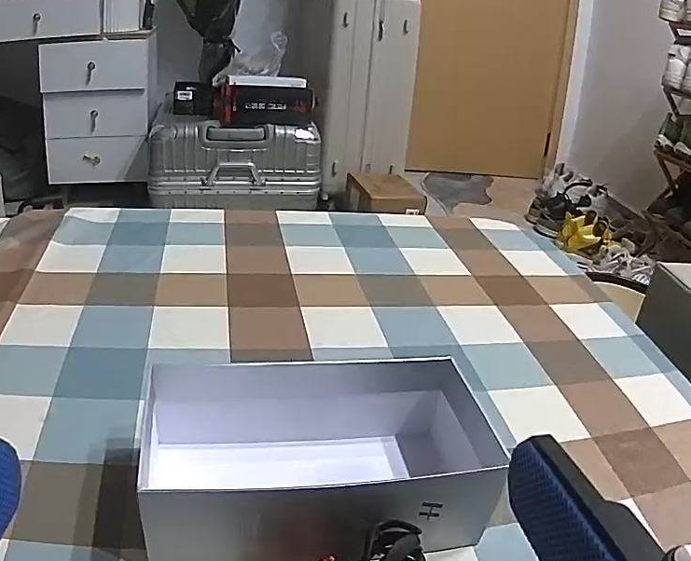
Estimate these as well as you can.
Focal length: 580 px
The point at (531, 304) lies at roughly 558mm from the camera.
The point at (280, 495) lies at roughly 246mm from the camera.
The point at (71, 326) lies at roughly 430mm from the camera.
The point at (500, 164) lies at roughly 2497mm from the camera.
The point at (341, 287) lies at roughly 546mm from the camera.
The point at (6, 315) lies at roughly 428mm from the camera.
